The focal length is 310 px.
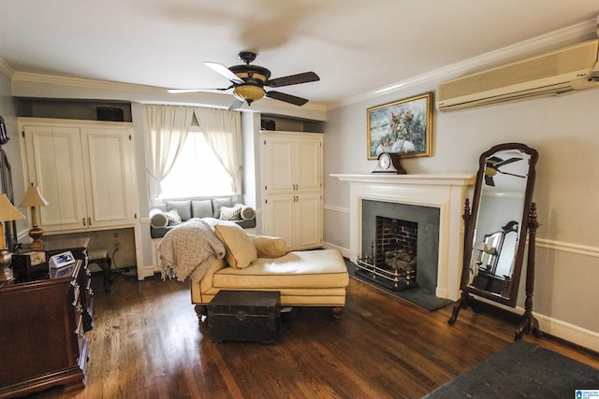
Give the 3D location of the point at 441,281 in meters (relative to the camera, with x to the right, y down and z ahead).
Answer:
(1.56, 0.91, 3.38)

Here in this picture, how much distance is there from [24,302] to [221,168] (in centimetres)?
335

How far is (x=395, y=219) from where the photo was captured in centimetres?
399

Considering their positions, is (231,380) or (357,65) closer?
(231,380)

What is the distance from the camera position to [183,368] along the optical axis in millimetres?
2232

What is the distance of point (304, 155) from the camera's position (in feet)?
16.8

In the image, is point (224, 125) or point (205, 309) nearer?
point (205, 309)

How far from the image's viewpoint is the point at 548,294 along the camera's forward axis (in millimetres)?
2627

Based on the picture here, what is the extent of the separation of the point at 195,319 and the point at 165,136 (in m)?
2.75

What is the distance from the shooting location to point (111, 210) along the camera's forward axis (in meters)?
3.88

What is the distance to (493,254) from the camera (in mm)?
2770

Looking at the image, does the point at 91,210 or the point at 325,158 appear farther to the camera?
the point at 325,158

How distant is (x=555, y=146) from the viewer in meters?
2.53

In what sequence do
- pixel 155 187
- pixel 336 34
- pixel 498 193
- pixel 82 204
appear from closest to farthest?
pixel 336 34
pixel 498 193
pixel 82 204
pixel 155 187

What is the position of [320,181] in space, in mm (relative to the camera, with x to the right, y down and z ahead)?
(365, -308, 5305)

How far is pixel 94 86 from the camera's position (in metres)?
3.55

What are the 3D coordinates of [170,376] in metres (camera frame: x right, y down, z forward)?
(-0.90, 1.24, 2.15)

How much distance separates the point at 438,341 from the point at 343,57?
264 cm

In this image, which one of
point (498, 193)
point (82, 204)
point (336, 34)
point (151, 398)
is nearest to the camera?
point (151, 398)

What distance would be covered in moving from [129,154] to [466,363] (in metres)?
4.19

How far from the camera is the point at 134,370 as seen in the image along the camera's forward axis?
2213mm

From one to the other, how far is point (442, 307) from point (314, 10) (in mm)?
2957

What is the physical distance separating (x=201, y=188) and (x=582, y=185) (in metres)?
4.55
